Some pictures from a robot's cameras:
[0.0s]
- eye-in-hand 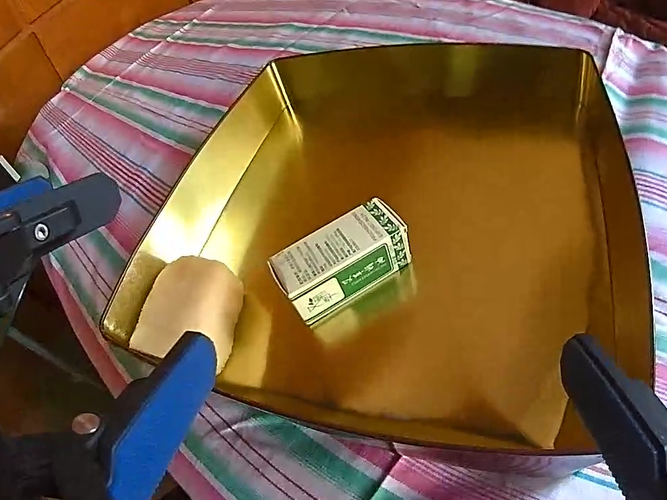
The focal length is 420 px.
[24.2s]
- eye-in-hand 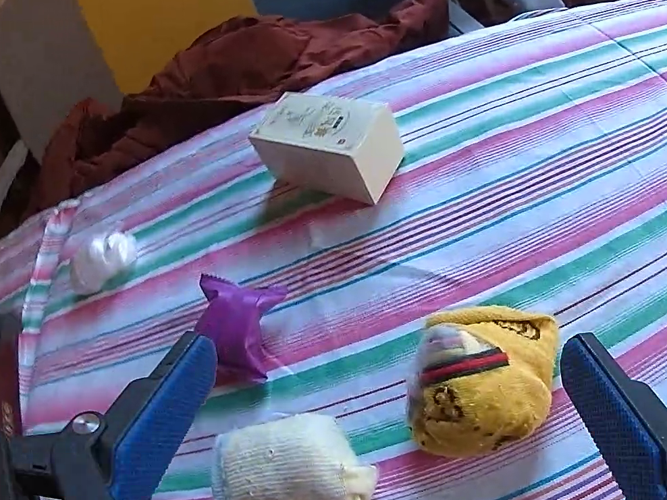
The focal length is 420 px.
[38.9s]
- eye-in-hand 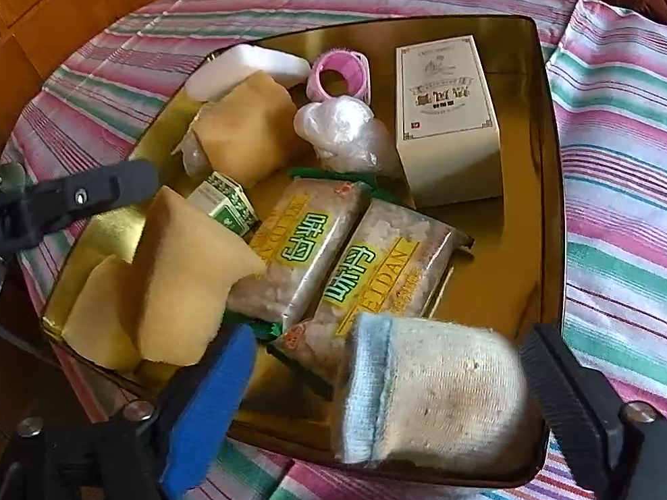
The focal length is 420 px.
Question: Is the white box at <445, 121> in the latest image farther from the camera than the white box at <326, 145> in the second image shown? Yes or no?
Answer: No

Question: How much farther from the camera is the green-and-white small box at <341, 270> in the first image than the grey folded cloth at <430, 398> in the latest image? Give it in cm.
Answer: 8.9

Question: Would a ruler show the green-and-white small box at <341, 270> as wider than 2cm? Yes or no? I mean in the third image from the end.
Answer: Yes

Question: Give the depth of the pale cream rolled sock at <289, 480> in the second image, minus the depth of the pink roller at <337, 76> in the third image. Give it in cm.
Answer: -11.2

